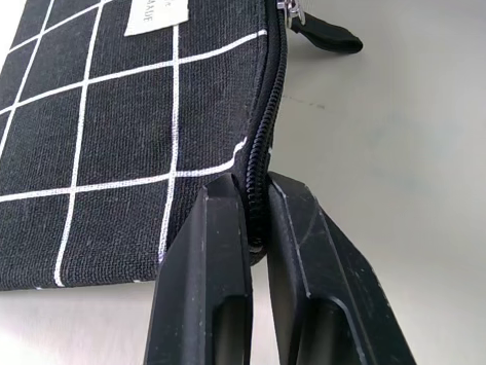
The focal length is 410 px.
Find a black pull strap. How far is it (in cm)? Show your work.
Location: (330, 37)
Opposite edges: (321, 49), (330, 25)
Span in the image = √((330 - 321)² + (49 - 25)²) = 26 px
Real span ≈ 1.2 cm
Distance from the camera = focal length × real span / span in the image = 410 × 1.2 / 26 = 18.9 cm
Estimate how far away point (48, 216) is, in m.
0.137
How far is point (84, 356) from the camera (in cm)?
13.6
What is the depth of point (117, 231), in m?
0.122
